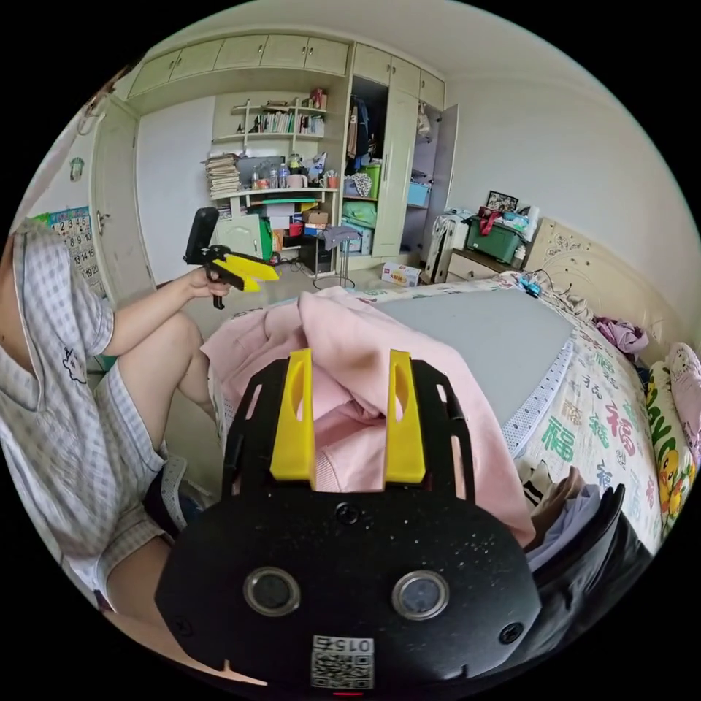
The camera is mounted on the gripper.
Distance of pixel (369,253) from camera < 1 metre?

No.

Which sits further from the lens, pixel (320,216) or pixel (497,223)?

Pixel (320,216).

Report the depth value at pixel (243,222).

About 1.46 metres.

